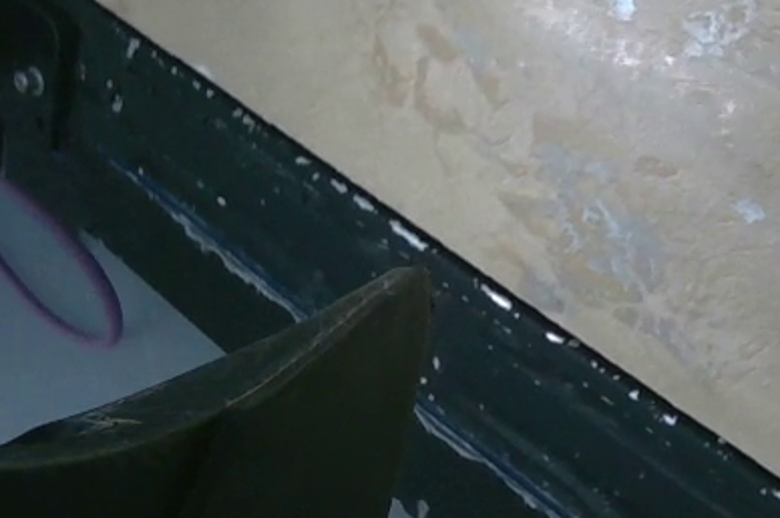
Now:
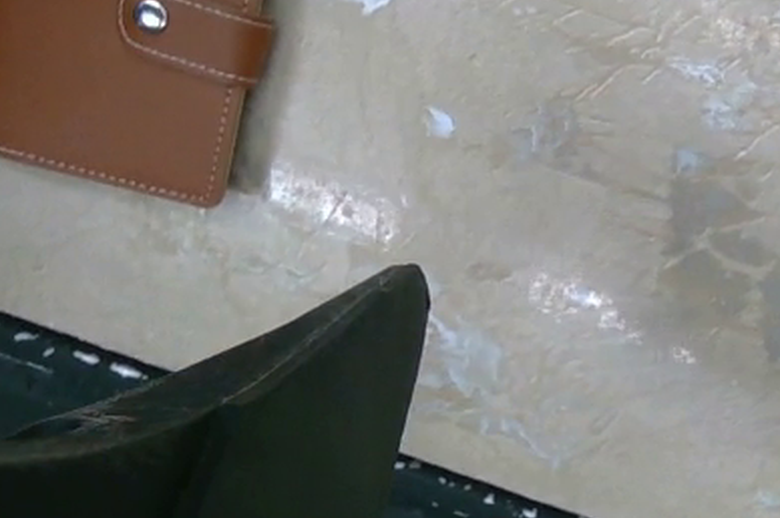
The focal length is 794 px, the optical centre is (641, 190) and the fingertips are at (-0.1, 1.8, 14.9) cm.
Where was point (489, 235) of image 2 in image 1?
[659, 128]
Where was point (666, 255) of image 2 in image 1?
out of view
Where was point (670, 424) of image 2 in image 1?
out of view
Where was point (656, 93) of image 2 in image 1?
out of view
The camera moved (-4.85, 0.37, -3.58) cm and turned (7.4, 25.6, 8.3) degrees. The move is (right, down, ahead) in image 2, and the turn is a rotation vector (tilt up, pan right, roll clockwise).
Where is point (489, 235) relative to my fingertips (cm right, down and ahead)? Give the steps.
In image 1: (659, 128)
Lens distortion: small
Corrected for the turn = (659, 128) rotated by (-7.4, -25.6, -8.3) degrees = (281, 257)
Disparity in x = 281 - 489 = -208 px
Pixels from centre = 281 - 641 = -360 px
Depth = (focal length · move right - pixels from centre · move ahead) / disparity = (794 · (-4.85) - (-360) · (-3.58)) / (-208) = (-3850.9 - 1288.8) / (-208) = -5139.7 / (-208) = 24.7 cm
Right of the camera = (x - centre x) · depth / focal length = (489 - 641) · 24.7 / 794 = -4.7 cm
Down from the camera = (y - centre y) · depth / focal length = (235 - 190) · 24.7 / 794 = 1.4 cm
Offset = (right, down, depth) - fingertips = (-4.7, 1.4, 24.7) - (-0.1, 1.8, 14.9) = (-4.6, -0.4, 9.8) cm
Between the fingers? no
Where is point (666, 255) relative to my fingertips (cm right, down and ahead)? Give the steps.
In image 1: out of view, so can't triangulate
Estimated depth ≈ 24.8 cm
Right of the camera = (x - centre x) · depth / focal length = (666 - 641) · 24.8 / 794 = 0.8 cm
Down from the camera = (y - centre y) · depth / focal length = (255 - 190) · 24.8 / 794 = 2.0 cm
Offset = (right, down, depth) - fingertips = (0.8, 2.0, 24.8) - (-0.1, 1.8, 14.9) = (0.9, 0.2, 9.9) cm
Between the fingers? no
